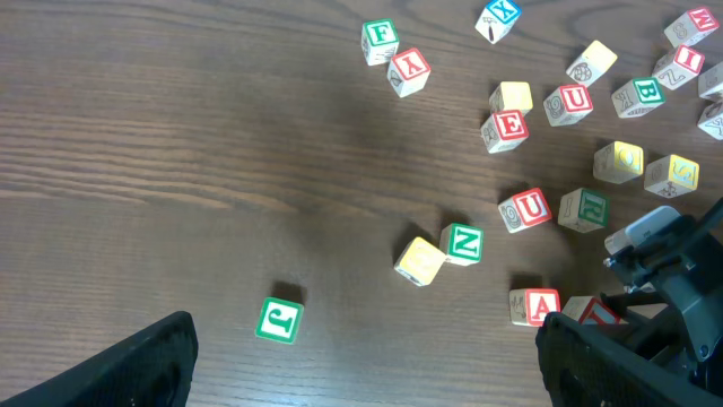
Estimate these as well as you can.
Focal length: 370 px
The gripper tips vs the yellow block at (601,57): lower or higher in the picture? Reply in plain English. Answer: In the picture, the gripper tips appear lower than the yellow block at (601,57).
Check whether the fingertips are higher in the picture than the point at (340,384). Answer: Yes.
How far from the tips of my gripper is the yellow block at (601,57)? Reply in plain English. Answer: Straight-line range from the fingertips to the yellow block at (601,57): 42.7cm.
